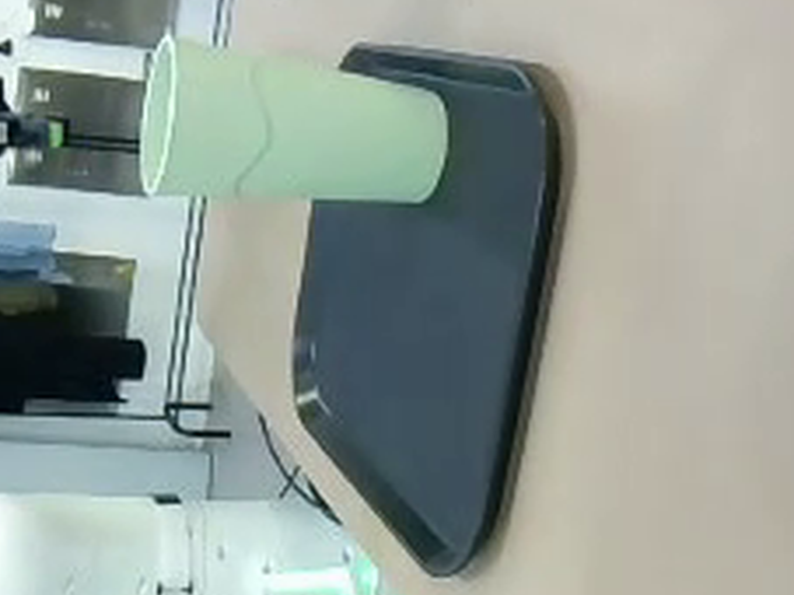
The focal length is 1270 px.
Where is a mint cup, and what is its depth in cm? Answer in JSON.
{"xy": [239, 124], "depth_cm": 64.3}
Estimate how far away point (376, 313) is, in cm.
78.1
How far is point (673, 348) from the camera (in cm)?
48.1
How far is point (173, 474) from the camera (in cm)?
488.6
